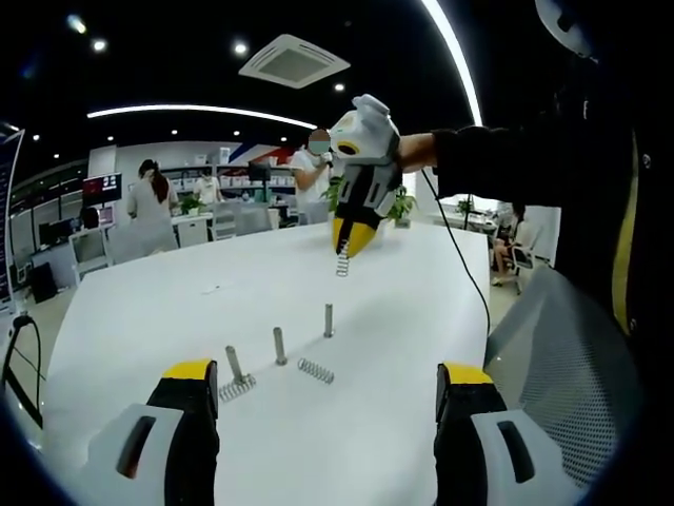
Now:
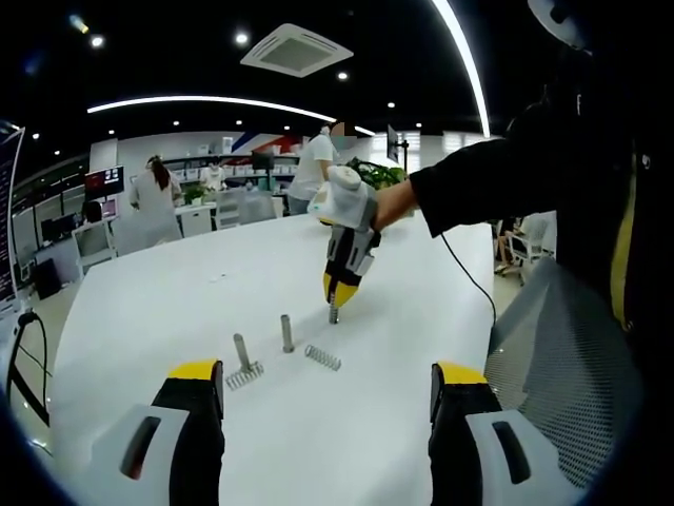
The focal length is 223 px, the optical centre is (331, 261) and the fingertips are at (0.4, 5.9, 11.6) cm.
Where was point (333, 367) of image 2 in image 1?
[326, 380]
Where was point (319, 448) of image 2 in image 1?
[312, 460]
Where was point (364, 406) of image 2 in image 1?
[359, 419]
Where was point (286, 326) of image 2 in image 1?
[279, 338]
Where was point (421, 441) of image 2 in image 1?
[422, 448]
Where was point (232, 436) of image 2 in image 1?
[226, 443]
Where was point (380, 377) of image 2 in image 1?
[375, 390]
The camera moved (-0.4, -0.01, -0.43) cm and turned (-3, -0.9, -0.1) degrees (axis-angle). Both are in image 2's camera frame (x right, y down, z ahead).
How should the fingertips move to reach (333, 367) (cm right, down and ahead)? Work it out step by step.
Same point in image 1: (326, 380)
Lens distortion: small
With the camera's turn undone = (326, 380) rotated by (3, 0.9, 0.1) degrees = (329, 365)
Parallax in x = 329 - 333 = -4 px, too small to triangulate
Estimated depth: about 27.0 cm
Right of the camera: about 0.3 cm
Down from the camera: about 13.9 cm
Offset = (right, down, depth) - fingertips = (0.3, 13.9, 27.0) - (0.4, 5.9, 11.6) = (-0.1, 8.0, 15.4) cm
Between the fingers? no
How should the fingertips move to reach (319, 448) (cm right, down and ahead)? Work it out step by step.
Same point in image 1: (312, 460)
Lens distortion: too large to triangulate
Estimated depth: about 16.0 cm
Right of the camera: about -1.1 cm
Down from the camera: about 18.1 cm
Offset = (right, down, depth) - fingertips = (-1.1, 18.1, 16.0) - (0.4, 5.9, 11.6) = (-1.5, 12.2, 4.4) cm
Between the fingers? no
